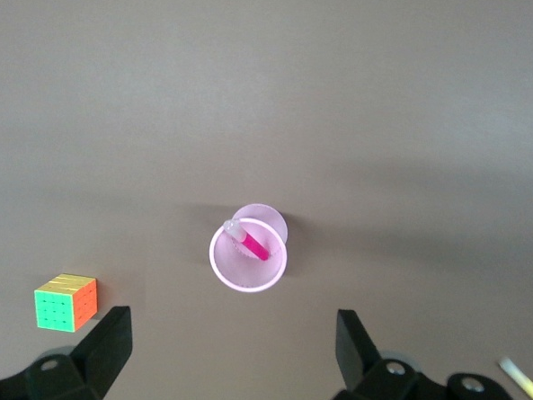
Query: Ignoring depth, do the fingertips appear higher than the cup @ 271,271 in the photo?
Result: no
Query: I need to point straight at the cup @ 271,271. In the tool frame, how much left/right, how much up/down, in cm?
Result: right: 3 cm; down: 5 cm
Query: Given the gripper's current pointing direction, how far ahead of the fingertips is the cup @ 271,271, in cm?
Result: 27 cm
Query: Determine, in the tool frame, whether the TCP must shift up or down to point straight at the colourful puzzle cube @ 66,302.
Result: down
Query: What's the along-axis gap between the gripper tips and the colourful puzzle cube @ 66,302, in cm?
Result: 32 cm
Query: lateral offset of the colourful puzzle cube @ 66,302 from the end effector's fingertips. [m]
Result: left: 0.26 m
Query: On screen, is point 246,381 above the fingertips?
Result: no
